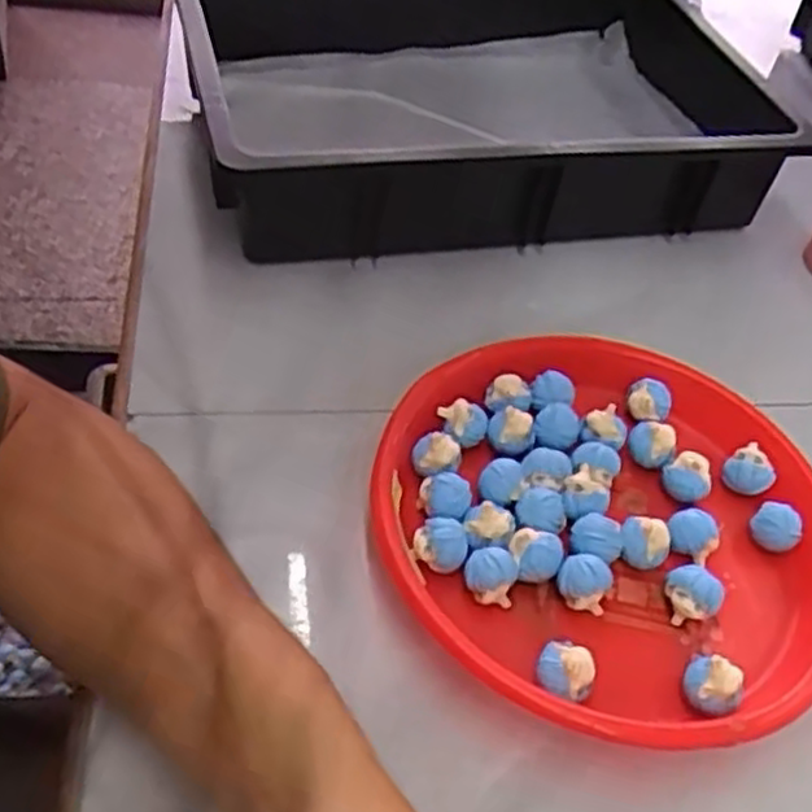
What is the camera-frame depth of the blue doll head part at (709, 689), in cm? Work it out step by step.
Edges: (713, 654), (713, 718)
Real size across the line of sight ≈ 3.1 cm
Apparent size = 718 − 654 = 64 px
Focal length ≈ 890 px
Depth = focal length × real size ÷ apparent size = 890 × 3.1 ÷ 64 = 43.1 cm
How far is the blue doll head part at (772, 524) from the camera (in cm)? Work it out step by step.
Edges: (748, 527), (803, 527)
Real size across the line of sight ≈ 3.1 cm
Apparent size = 803 − 748 = 55 px
Depth = focal length × real size ÷ apparent size = 890 × 3.1 ÷ 55 = 50.2 cm
